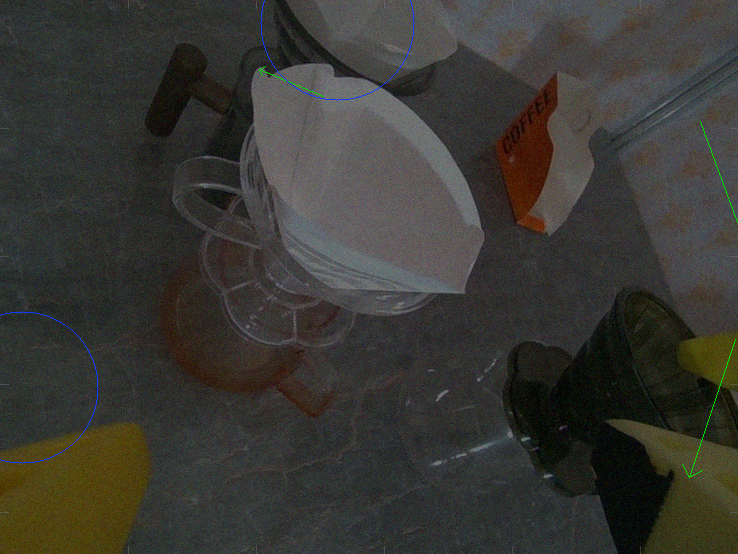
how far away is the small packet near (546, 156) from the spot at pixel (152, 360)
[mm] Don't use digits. Four hundred fifty-seven millimetres
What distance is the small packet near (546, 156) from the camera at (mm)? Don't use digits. Five hundred seventeen millimetres
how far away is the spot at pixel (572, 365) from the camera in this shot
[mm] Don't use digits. Two hundred fifty-three millimetres
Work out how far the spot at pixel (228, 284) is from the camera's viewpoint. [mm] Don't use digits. Two hundred twenty-six millimetres
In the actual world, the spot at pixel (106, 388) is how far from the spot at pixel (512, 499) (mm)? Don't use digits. Three hundred twenty-eight millimetres
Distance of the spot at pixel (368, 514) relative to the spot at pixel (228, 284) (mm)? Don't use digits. One hundred ninety-five millimetres
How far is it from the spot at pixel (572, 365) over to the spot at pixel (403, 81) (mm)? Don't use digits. One hundred eighty-one millimetres
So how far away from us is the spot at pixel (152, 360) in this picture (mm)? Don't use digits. Two hundred seventy-nine millimetres
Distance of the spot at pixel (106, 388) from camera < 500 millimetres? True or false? True
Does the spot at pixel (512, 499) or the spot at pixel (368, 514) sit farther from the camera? The spot at pixel (512, 499)
